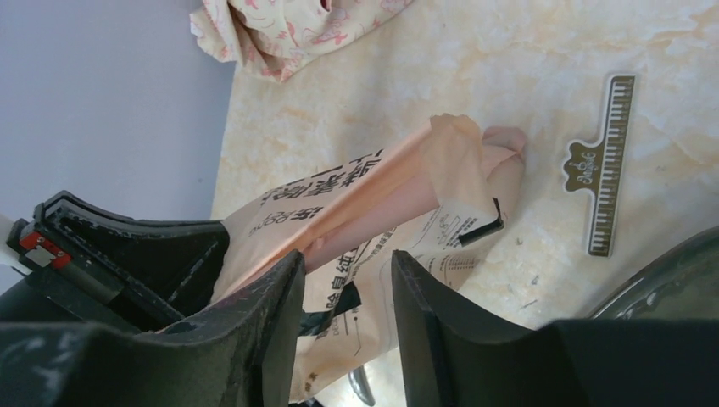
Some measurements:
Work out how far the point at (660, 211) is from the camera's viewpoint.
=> 0.283 metres
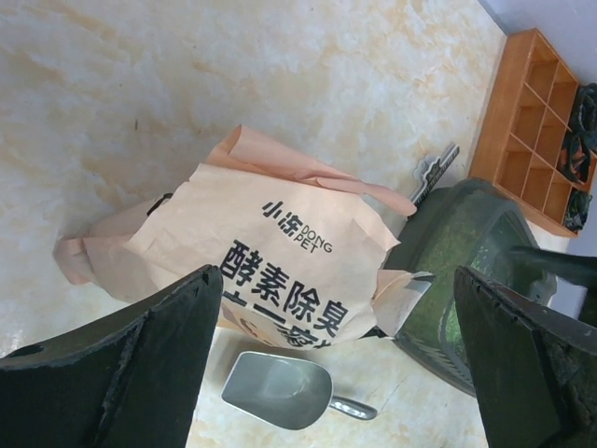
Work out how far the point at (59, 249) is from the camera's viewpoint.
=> 0.353 metres
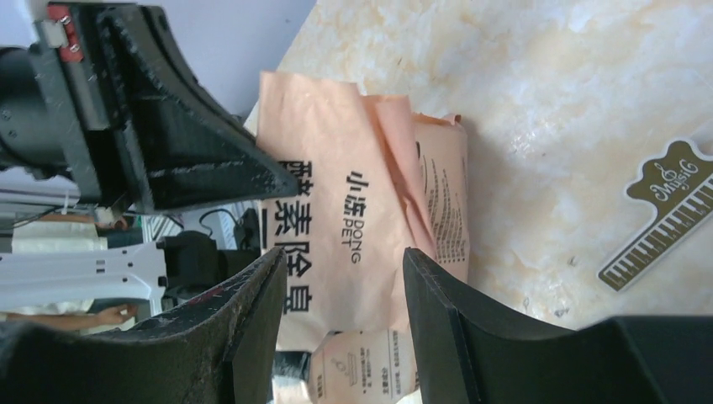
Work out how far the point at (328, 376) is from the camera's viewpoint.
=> 0.248 metres
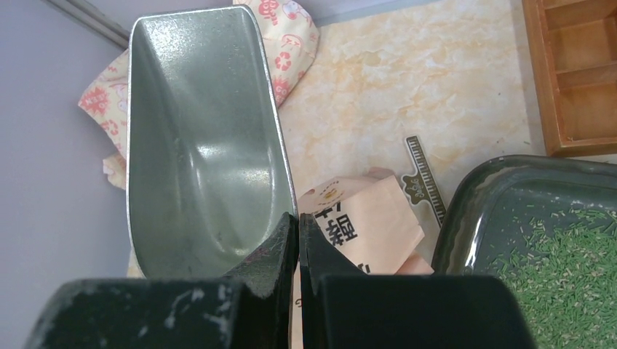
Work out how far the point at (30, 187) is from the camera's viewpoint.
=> 0.502 metres
